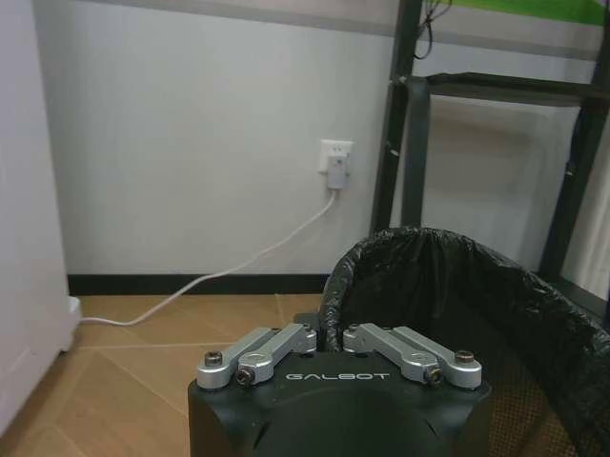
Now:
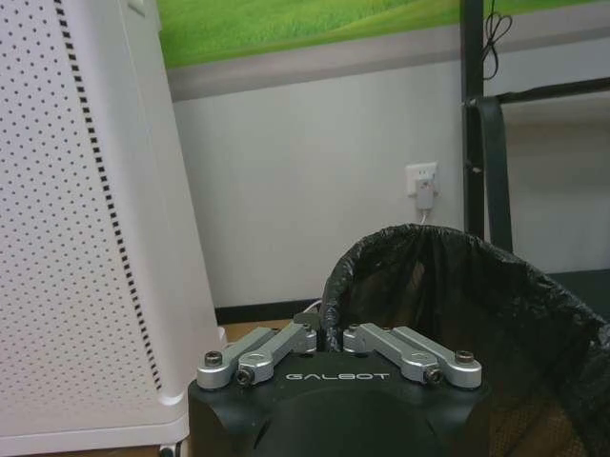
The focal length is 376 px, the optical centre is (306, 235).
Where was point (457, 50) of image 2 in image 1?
[392, 25]
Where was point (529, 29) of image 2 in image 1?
[458, 23]
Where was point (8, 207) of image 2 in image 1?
out of view
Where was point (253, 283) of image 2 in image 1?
[126, 249]
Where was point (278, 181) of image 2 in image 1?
[174, 130]
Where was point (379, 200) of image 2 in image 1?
[288, 172]
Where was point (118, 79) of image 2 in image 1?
out of view
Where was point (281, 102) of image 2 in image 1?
[189, 34]
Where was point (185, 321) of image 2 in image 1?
[13, 285]
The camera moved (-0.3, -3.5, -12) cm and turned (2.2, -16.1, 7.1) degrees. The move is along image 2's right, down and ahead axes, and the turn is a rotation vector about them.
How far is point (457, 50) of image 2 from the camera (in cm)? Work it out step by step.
Match in image 1: (392, 25)
Lens distortion: small
Corrected for the turn = (392, 25) rotated by (-2.2, 16.1, -7.1) degrees = (481, 7)
Disparity in y = 7 - 50 = -43 px
Pixels from centre = 7 - 235 = -228 px
Depth = (focal length * move down - pixels from centre * move ahead) / disparity = (376 * (-3.5) - (-228) * (-12)) / (-43) = (-1316 - 2736) / (-43) = -4052 / (-43) = 94.2 cm
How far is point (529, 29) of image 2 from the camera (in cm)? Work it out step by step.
Match in image 1: (458, 23)
Lens distortion: small
Corrected for the turn = (458, 23) rotated by (-2.2, 16.1, -7.1) degrees = (562, -17)
Disparity in y = -17 - 29 = -46 px
Pixels from centre = -17 - 235 = -252 px
Depth = (focal length * move down - pixels from centre * move ahead) / disparity = (376 * (-3.5) - (-252) * (-12)) / (-46) = (-1316 - 3024) / (-46) = -4340 / (-46) = 94.3 cm
